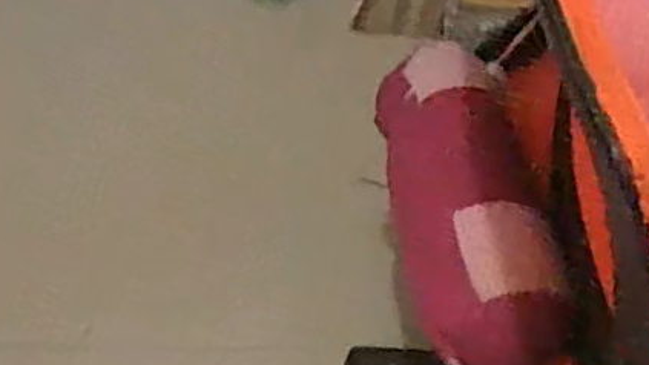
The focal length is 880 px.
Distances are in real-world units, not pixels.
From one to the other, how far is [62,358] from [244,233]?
18.47 inches

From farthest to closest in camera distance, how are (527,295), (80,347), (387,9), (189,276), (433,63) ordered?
1. (189,276)
2. (387,9)
3. (80,347)
4. (433,63)
5. (527,295)

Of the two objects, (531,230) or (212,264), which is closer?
(531,230)

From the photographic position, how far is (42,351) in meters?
1.239

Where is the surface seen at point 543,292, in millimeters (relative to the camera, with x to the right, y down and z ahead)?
(146, 73, 590)

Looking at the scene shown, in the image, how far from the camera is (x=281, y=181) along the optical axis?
65.44 inches

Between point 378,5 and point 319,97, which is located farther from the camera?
point 319,97

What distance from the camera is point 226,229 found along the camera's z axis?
160.9cm

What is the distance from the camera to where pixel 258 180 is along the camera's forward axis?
5.430 ft

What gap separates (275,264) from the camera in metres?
1.611

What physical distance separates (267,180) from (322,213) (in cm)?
12.3

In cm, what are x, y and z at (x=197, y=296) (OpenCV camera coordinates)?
(-22.5, 20.2, 155.4)

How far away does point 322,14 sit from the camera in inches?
62.84

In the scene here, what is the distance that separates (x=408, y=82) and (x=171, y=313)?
0.883 metres

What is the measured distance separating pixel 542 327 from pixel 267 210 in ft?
3.576

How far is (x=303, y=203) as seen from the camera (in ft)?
5.447

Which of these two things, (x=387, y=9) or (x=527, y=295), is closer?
(x=527, y=295)

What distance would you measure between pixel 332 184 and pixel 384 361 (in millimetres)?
527

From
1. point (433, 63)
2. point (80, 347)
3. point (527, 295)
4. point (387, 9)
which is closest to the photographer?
point (527, 295)

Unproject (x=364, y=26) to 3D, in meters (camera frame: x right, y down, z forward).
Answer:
(0.068, -0.267, 1.514)

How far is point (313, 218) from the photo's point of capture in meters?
1.646

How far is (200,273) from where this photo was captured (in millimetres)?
1579

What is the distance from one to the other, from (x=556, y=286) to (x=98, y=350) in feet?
2.862
